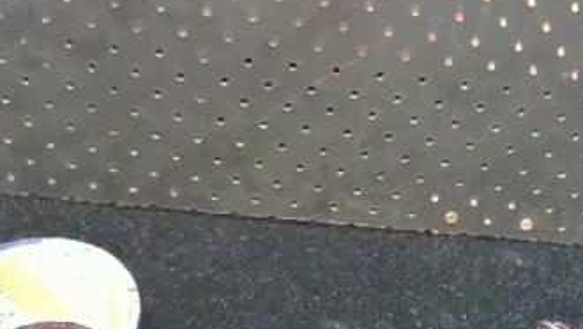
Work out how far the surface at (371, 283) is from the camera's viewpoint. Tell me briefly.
Seen from the camera, the surface at (371, 283) lies at a depth of 13.5 inches.
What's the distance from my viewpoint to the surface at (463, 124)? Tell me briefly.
From the lens, the surface at (463, 124) is about 14.0 inches away.
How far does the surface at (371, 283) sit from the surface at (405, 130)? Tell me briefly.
From the surface at (405, 130) to the surface at (371, 283) it is 3.7 inches.
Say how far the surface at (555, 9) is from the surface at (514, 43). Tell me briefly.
The Euclidean distance from the surface at (555, 9) to the surface at (514, 43) measures 1.1 inches.
